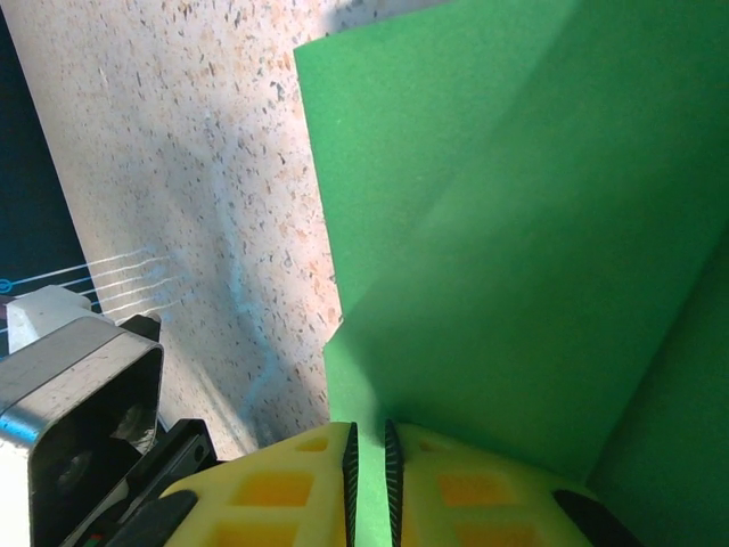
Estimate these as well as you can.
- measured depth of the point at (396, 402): 90 mm.
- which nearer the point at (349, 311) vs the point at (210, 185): The point at (349, 311).
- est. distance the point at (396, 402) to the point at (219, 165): 93 mm.
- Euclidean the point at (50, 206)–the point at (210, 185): 494 mm.
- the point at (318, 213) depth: 103 mm.
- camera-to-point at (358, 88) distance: 75 mm.
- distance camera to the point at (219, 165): 139 mm.
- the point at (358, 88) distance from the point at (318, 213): 35 mm.
